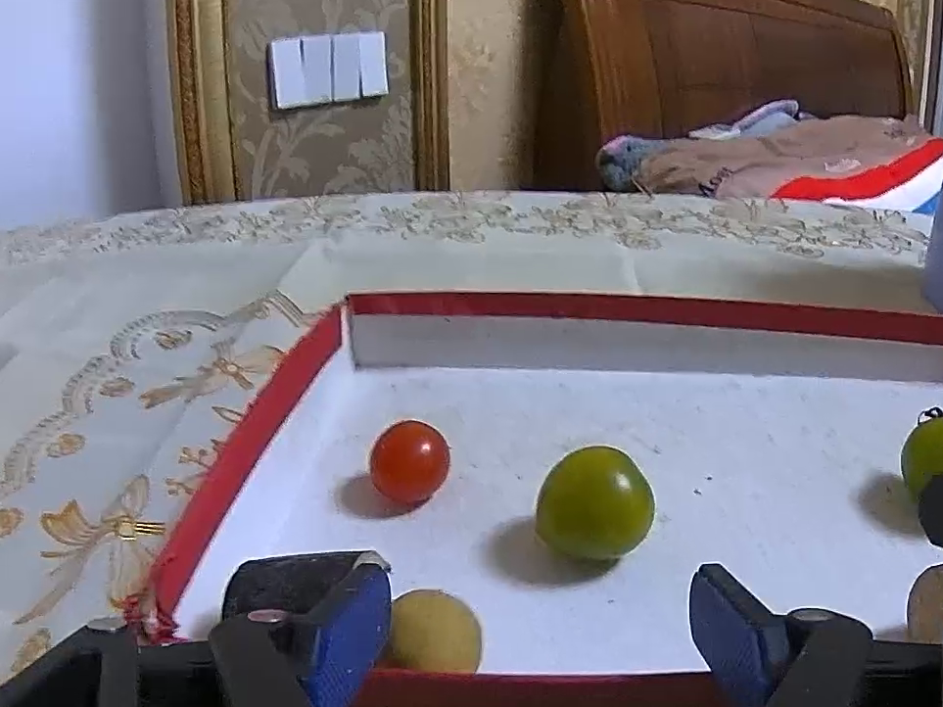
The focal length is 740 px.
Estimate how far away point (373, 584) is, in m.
0.13
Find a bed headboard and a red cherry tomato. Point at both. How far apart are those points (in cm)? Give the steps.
Bed headboard: pixel (671, 40), depth: about 125.0 cm
Red cherry tomato: pixel (409, 460), depth: about 23.2 cm
Gap in the image plane: about 75.7 cm
Depth gap = 125.0 - 23.2 = 101.8 cm
Distance = sqrt(gap in the image plane^2 + depth gap^2) = sqrt(75.7^2 + 101.8^2) = 126.9 cm
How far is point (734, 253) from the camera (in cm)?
47.8
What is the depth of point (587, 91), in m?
1.12
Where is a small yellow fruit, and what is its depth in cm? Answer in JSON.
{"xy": [437, 633], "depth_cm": 16.5}
